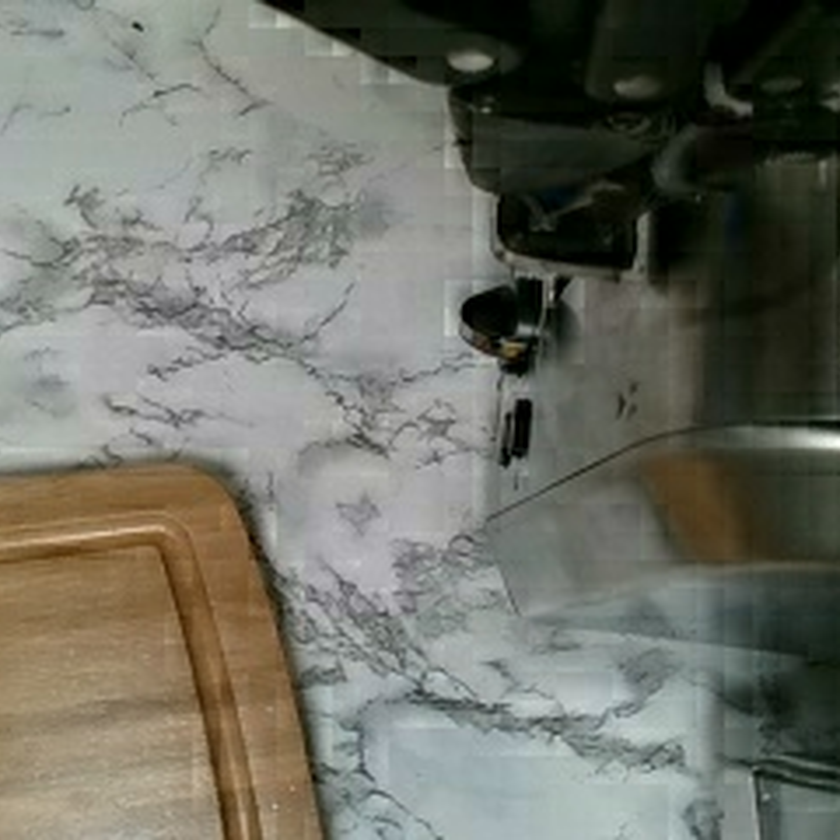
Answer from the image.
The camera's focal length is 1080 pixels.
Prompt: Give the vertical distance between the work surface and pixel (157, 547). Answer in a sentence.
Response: Measured up from the work surface, pixel (157, 547) is at 16mm.

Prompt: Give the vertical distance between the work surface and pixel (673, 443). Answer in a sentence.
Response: Measured up from the work surface, pixel (673, 443) is at 156mm.

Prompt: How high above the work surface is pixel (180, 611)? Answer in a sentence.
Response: Measured up from the work surface, pixel (180, 611) is at 17mm.

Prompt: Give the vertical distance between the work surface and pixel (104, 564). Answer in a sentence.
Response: Measured up from the work surface, pixel (104, 564) is at 18mm.

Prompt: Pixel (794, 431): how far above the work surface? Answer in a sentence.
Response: Pixel (794, 431) is 175mm above the work surface.

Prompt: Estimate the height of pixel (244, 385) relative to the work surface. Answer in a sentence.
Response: Pixel (244, 385) is 0mm above the work surface.

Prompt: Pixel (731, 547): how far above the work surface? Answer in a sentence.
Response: Measured up from the work surface, pixel (731, 547) is at 157mm.

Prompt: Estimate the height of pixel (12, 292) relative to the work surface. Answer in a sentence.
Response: Relative to the work surface, the height of pixel (12, 292) is 0mm.

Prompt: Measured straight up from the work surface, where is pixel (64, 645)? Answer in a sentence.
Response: Relative to the work surface, the height of pixel (64, 645) is 18mm.

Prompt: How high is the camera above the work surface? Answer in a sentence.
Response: The lens's height over the work surface is 337mm.

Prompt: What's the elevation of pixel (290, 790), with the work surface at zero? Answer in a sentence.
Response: Pixel (290, 790) is 18mm above the work surface.

